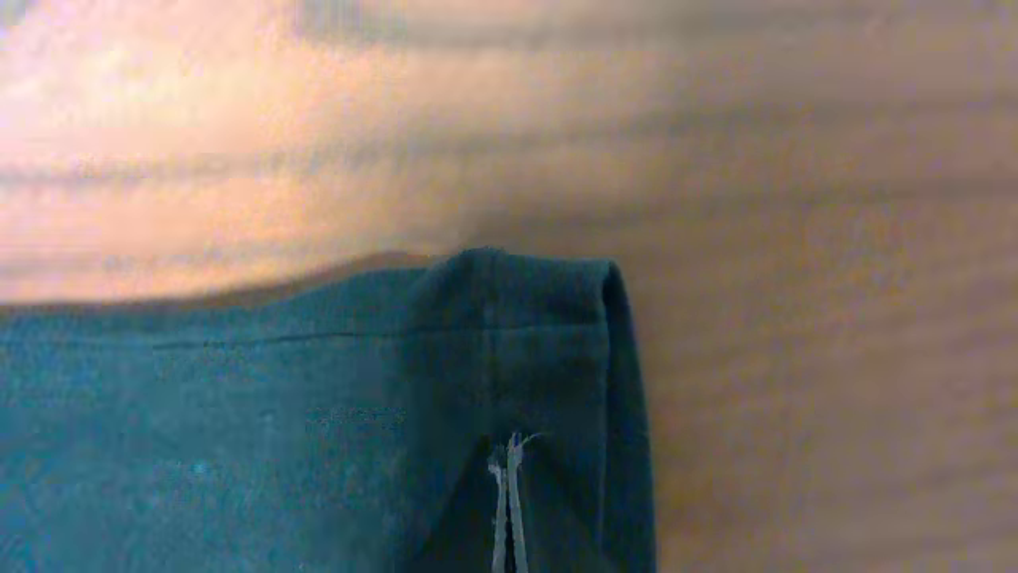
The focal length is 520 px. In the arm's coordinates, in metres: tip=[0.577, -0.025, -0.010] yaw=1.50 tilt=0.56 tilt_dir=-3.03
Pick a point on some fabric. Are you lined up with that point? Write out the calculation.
Fabric: at (312, 432)
Where the gripper would land: (506, 467)
Offset right in the image ≈ -0.041 m
Offset up in the image ≈ 0.006 m
Image right, in the arm's axes = (cos(yaw), sin(yaw)) = (cos(1.50), sin(1.50)) = (0.071, 0.997)
Image up, in the arm's axes = (-sin(yaw), cos(yaw)) = (-0.997, 0.071)
Move = offset right * image right + offset up * image up = -0.041 * (0.071, 0.997) + 0.006 * (-0.997, 0.071) = (-0.009, -0.040) m
Goal = tip + move = (0.577, -0.025) + (-0.009, -0.040) = (0.568, -0.065) m
Length of the move = sqrt((-0.009)^2 + (-0.040)^2) = 0.041 m
Lined up (within 0.02 m)? 0.041 >= 0.02, so no
